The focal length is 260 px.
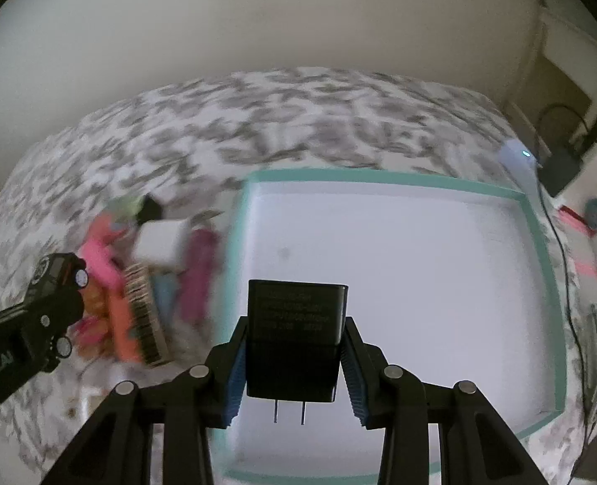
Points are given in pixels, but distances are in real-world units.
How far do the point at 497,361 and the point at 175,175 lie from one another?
366mm

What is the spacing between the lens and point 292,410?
14.8 cm

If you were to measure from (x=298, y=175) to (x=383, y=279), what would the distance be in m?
0.109

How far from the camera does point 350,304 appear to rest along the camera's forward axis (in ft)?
0.597

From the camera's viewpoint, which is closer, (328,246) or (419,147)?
(328,246)

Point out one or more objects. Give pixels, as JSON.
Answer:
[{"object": "cable", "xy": [554, 233]}]

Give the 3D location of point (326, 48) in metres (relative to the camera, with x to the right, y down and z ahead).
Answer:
(0.051, -0.349, 0.363)

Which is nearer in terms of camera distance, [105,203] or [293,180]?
[293,180]

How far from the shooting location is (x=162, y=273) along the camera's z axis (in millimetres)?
198

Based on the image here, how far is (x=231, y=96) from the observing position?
0.329 metres

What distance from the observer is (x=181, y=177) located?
255 millimetres

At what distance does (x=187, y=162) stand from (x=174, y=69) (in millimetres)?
303

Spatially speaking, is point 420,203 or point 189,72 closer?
point 420,203

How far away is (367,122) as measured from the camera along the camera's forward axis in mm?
274

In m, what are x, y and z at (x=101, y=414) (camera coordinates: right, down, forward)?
(-0.056, 0.048, 0.044)

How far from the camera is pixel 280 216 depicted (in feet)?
0.720

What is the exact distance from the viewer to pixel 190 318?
0.177 meters

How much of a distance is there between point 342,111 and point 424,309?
254 mm
